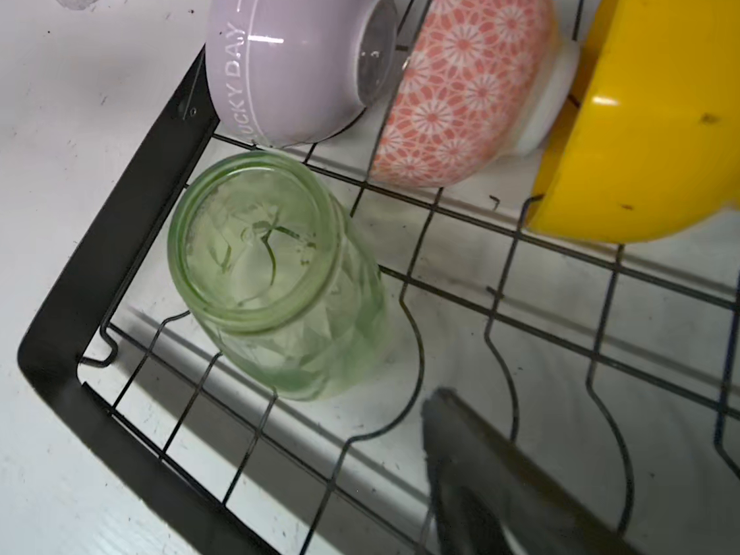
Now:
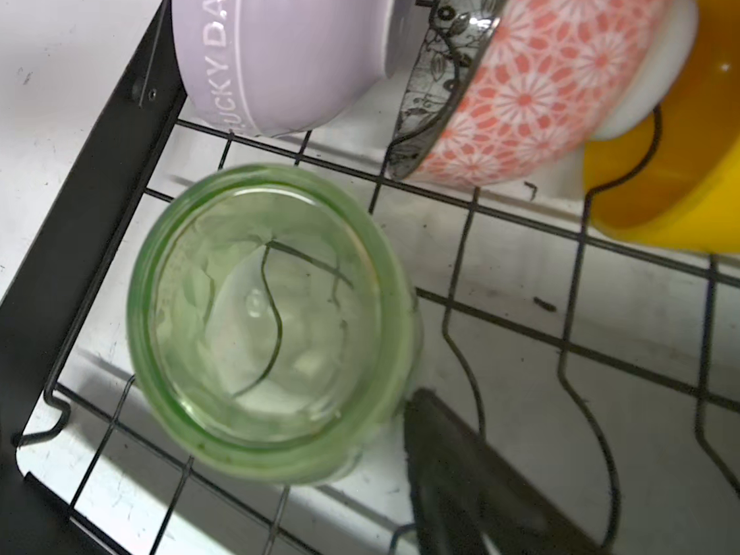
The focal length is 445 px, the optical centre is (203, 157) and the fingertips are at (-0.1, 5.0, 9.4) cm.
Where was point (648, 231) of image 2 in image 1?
[536, 220]
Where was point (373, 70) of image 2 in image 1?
[349, 98]
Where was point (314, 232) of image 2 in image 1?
[293, 204]
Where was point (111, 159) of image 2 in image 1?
[160, 158]
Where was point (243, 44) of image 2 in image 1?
[252, 75]
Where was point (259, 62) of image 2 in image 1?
[264, 89]
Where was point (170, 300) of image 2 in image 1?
[198, 247]
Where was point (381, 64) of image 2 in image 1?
[355, 94]
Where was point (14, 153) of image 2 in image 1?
[90, 157]
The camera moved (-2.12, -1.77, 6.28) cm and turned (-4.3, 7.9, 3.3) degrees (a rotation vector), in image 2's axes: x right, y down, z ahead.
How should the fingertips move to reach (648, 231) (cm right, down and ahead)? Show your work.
Same point in image 1: (536, 220)
Lens distortion: small
Without the rotation = (536, 220) rotated by (4.3, -7.9, -3.3) degrees = (449, 166)
Shift in x = 449 - 648 = -199 px
Pixels from centre = 449 - 203 = 246 px
Depth = (focal length * move right - pixels from centre * move ahead) / shift = (445 * (-2.12) - 246 * 6.28) / (-199) = (-943.4 - 1544.88) / (-199) = -2488.28 / (-199) = 12.5 cm
Right of the camera = (x - centre x) * depth / focal length = (648 - 203) * 12.5 / 445 = 12.5 cm
Down from the camera = (y - centre y) * depth / focal length = (231 - 157) * 12.5 / 445 = 2.1 cm
From the fingertips = (right, down, depth) - fingertips = (12.5, 2.1, 12.5) - (-0.1, 5.0, 9.4) = (12.6, -2.9, 3.1) cm
Between the fingers? no
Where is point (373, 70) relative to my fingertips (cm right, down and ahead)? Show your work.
Same point in image 1: (349, 98)
Lens distortion: small
Without the rotation = (349, 98) rotated by (4.3, -7.9, -3.3) degrees = (281, 60)
Shift in x = 281 - 373 = -92 px
Pixels from centre = 281 - 203 = 78 px
Depth = (focal length * move right - pixels from centre * move ahead) / shift = (445 * (-2.12) - 78 * 6.28) / (-92) = (-943.4 - 489.84) / (-92) = -1433.24 / (-92) = 15.6 cm
Right of the camera ≈ 5.9 cm
Down from the camera ≈ -2.8 cm
From the fingertips = (right, down, depth) - fingertips = (5.9, -2.8, 15.6) - (-0.1, 5.0, 9.4) = (6.0, -7.8, 6.2) cm
Between the fingers? no
